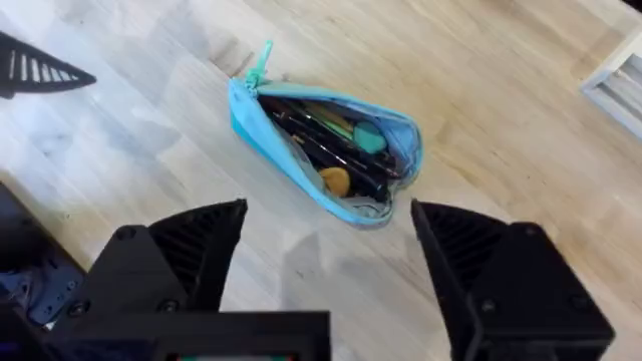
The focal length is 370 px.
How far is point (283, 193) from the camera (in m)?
0.441
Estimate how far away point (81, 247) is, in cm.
44.1
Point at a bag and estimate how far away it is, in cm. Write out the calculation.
Pixel: (321, 150)
Edges: (227, 88), (408, 185)
Span in the image = sqrt((408 - 227)^2 + (185 - 88)^2) = 205 px
Real span ≈ 23.2 cm
Depth = focal length * real span / span in the image = 370 * 23.2 / 205 = 41.9 cm
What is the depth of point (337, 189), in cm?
41.0
